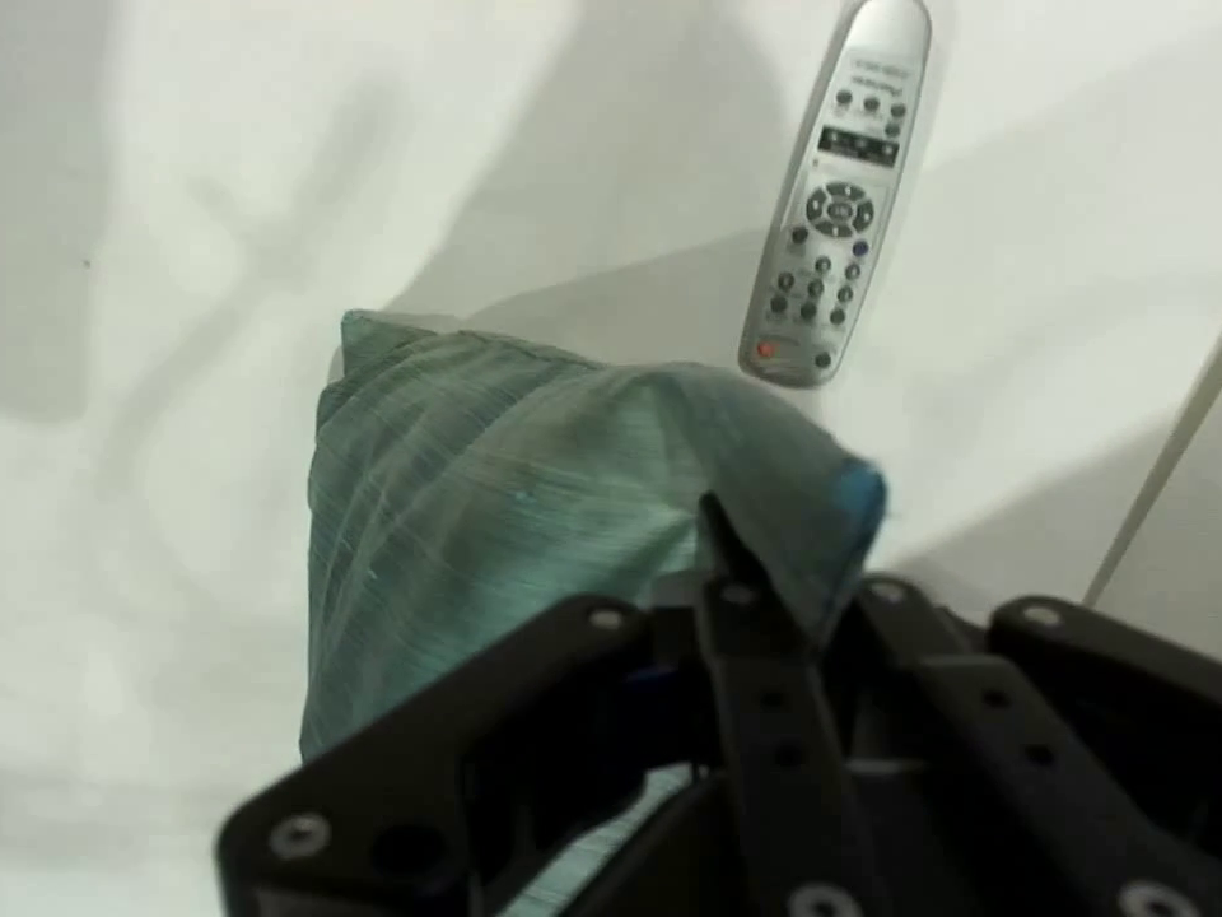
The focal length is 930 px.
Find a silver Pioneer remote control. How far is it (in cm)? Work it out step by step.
Position in the image: (822, 250)
Endpoints: (788, 174), (893, 204)
Size in the image = sqrt((893 - 788)**2 + (204 - 174)**2) = 109 px
Actual size ~ 5.1 cm
Distance = focal length * actual size / size in the image = 930 * 5.1 / 109 = 43.5 cm
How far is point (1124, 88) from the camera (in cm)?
41.3
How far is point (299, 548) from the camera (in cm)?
48.2
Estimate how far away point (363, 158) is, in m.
0.420
